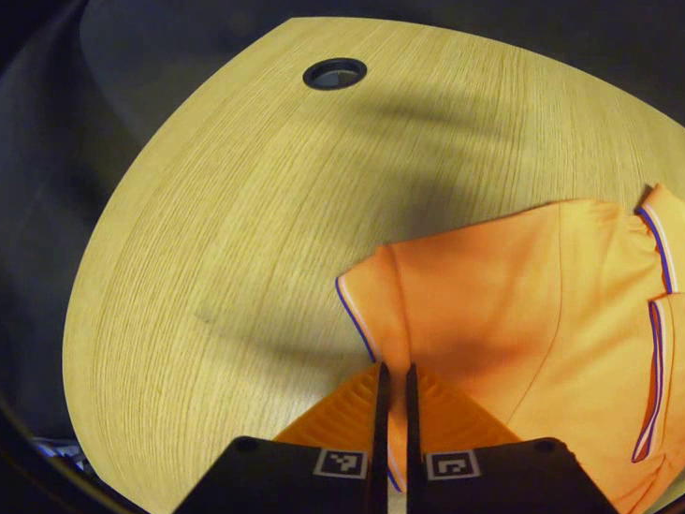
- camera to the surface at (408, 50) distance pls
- Looks like 210mm.
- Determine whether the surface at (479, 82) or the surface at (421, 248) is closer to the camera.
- It looks like the surface at (421, 248) is nearer.
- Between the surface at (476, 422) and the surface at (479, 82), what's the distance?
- I get 260mm.
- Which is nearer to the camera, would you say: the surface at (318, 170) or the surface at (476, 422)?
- It's the surface at (476, 422).
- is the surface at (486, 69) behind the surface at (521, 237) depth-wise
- yes
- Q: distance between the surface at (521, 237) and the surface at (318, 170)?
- 134mm or so.
